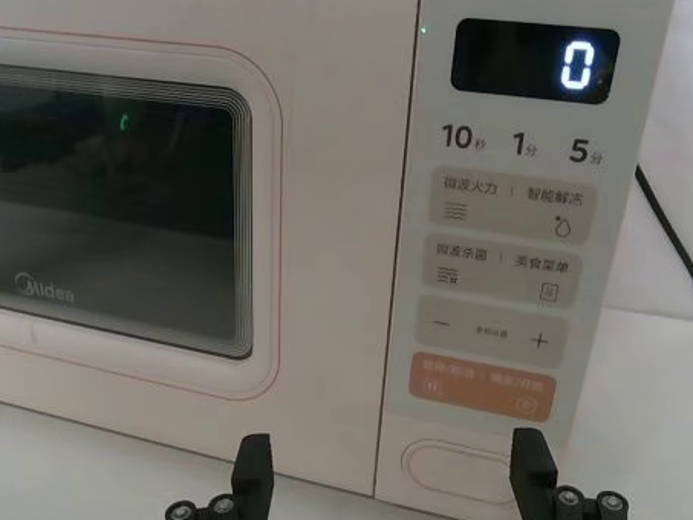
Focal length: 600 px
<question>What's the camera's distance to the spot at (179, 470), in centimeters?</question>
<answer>The spot at (179, 470) sits about 32.4 cm away.</answer>
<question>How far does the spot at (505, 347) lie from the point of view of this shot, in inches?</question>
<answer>Looks like 9.5 in.</answer>
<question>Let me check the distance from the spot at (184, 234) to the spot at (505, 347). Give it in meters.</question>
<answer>Close to 0.148 m.</answer>
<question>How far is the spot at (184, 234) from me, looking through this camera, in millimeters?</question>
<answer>About 274 mm from the camera.</answer>
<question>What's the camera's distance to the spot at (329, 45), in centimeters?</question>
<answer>Maybe 21.8 cm.</answer>
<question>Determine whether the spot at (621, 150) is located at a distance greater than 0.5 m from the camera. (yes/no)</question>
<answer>No</answer>
